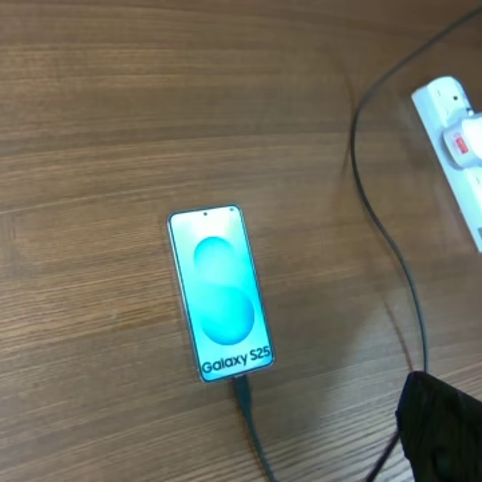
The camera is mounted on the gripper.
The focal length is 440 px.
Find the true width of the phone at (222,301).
about 68 millimetres

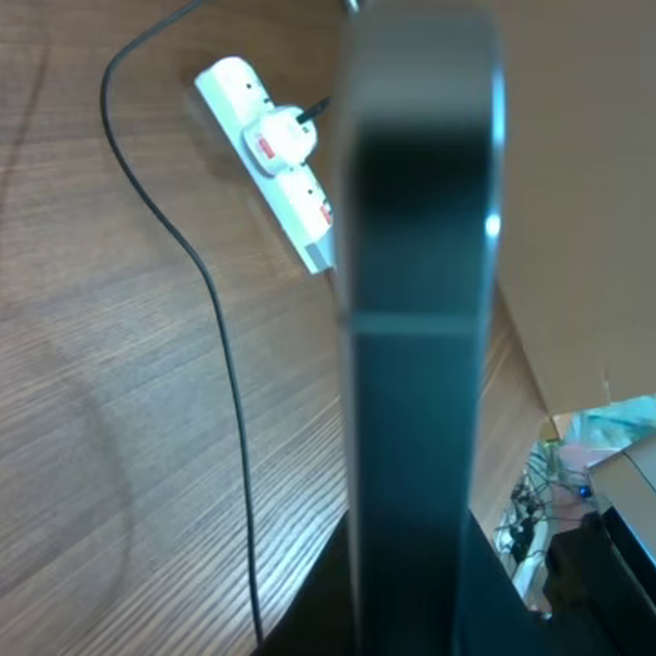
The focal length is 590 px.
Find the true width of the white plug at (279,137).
about 63 millimetres

